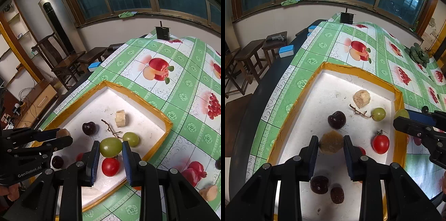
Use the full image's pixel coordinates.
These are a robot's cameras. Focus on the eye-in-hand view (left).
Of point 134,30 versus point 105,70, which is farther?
point 134,30

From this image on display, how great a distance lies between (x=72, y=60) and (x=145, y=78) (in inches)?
52.96

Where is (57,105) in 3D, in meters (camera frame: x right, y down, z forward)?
(-0.175, -0.018, 0.313)

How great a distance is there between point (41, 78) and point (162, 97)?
200.7cm

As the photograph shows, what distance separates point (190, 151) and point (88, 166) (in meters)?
0.18

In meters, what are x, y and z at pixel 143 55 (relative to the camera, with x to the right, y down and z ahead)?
(0.100, -0.167, 0.274)

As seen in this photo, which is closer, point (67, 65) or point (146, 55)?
point (146, 55)

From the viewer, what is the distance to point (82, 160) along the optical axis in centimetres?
8.2

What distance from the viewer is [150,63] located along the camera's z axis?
0.26 metres

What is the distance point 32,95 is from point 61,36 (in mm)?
1074

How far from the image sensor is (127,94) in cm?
20.8

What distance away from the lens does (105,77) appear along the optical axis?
289mm

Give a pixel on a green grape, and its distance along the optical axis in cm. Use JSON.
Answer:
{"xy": [110, 147], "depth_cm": 10.9}

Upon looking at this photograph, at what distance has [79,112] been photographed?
25.4 cm

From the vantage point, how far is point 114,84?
22.5 centimetres

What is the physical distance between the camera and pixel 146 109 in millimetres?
186

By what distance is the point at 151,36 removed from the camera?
36.7 centimetres

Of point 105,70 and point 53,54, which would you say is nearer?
point 105,70
